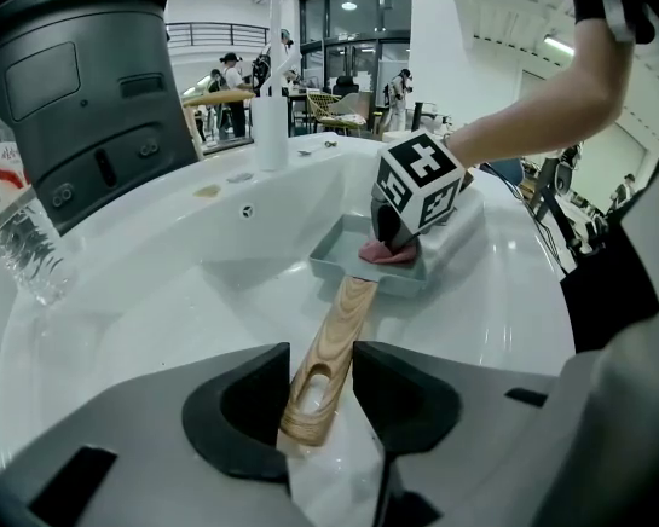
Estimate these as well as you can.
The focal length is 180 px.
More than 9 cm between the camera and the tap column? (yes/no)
Yes
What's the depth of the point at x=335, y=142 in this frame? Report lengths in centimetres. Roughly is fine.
41 cm
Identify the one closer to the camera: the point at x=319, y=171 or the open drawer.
The camera can't see the open drawer from here.
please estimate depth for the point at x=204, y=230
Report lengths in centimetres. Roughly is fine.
20 cm
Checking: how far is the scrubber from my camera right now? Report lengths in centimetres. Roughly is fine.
31 cm
